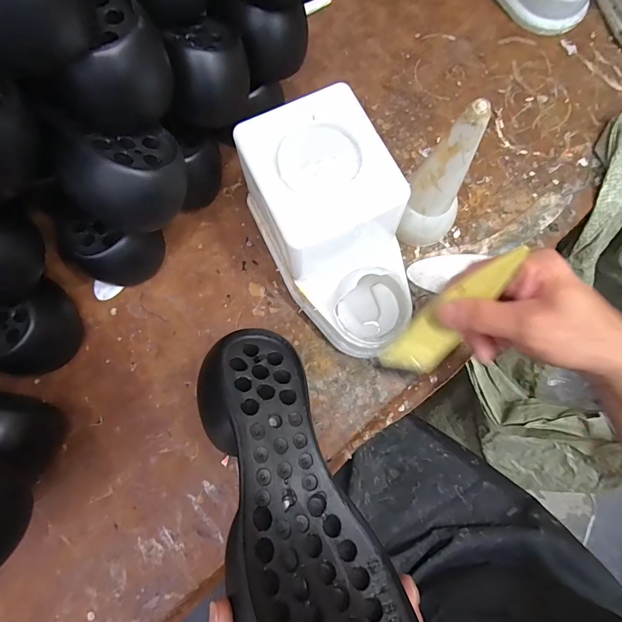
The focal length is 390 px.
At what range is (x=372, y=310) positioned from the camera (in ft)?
1.182

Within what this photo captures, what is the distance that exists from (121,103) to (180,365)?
0.217 meters

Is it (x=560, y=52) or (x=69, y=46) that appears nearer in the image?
(x=69, y=46)

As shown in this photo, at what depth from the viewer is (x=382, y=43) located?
1.483 feet

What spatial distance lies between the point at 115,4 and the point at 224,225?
0.191 m

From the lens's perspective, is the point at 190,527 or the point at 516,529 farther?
the point at 516,529

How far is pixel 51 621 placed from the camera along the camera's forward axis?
12.64 inches

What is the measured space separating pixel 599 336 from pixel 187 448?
0.328m

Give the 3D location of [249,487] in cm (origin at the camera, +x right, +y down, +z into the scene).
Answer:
(-3.8, 10.9, 24.1)

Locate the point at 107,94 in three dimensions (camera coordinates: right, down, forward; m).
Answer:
(-0.132, -0.141, 0.252)

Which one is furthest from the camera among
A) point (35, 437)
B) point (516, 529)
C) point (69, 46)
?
point (516, 529)

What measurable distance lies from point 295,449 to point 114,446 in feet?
0.624

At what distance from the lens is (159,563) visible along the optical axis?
32.9 centimetres

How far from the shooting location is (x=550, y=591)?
394 millimetres

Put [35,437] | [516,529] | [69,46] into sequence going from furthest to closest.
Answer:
[516,529] > [35,437] > [69,46]

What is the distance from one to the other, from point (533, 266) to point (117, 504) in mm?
381

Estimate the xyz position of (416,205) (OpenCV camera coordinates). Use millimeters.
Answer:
(95, -95, 350)

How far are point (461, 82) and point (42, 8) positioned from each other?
0.401 metres

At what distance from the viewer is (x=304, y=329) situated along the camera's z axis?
0.373 metres

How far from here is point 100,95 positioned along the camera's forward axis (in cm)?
25.0

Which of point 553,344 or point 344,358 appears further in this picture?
point 344,358

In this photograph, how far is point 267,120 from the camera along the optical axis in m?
0.296

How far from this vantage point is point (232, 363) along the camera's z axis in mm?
283
